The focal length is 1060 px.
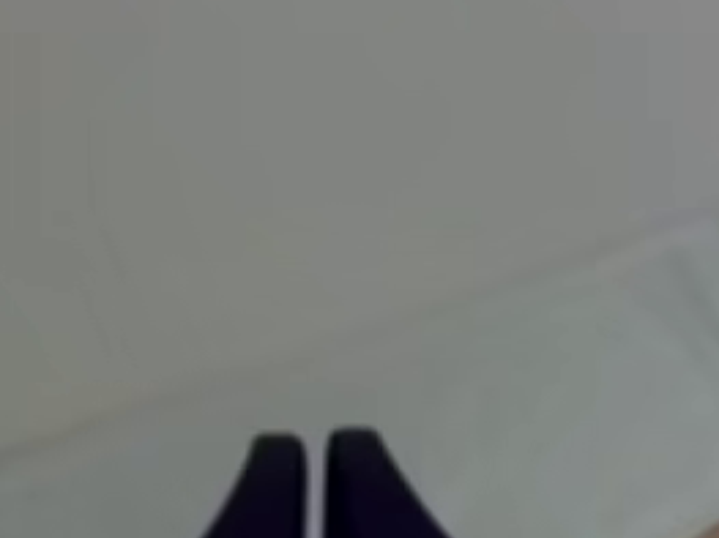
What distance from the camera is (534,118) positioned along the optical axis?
0.700 metres

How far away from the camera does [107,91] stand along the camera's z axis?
0.600 metres

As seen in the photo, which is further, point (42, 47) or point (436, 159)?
point (436, 159)

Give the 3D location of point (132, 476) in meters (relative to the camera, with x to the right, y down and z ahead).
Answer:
(-0.147, 0.137, 0.672)

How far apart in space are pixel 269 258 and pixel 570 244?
0.220 metres

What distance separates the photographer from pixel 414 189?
698 millimetres

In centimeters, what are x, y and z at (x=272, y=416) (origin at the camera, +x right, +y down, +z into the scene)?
(-5.7, 9.8, 69.7)

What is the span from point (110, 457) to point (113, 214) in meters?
0.164

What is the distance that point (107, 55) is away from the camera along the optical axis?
589mm

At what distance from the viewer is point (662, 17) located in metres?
0.692

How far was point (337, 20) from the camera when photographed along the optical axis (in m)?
0.621

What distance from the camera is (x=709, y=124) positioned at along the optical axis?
29.34 inches

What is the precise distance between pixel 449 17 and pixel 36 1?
0.824 feet

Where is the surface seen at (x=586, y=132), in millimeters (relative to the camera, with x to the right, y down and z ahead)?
(158, -94, 720)

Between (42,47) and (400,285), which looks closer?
(42,47)

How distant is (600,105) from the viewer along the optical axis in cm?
71.4

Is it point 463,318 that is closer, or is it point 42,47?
point 42,47

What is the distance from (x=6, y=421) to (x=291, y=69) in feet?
1.023

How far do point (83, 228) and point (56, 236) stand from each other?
1.8 cm

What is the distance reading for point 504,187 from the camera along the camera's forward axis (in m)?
0.720

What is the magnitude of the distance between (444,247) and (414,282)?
0.032m
